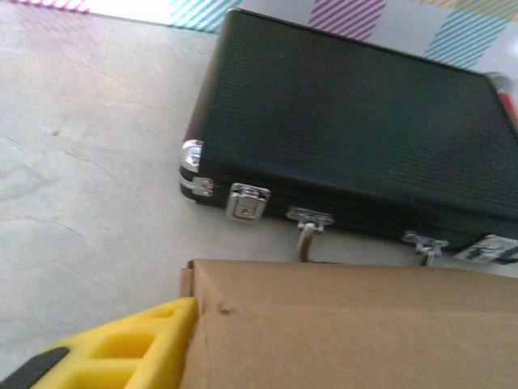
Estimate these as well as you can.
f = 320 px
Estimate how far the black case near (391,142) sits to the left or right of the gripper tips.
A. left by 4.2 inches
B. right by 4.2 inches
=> B
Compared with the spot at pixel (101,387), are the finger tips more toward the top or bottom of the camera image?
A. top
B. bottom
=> A
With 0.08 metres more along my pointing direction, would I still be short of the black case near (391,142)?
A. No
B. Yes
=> B
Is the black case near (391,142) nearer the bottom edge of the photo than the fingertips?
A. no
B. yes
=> A
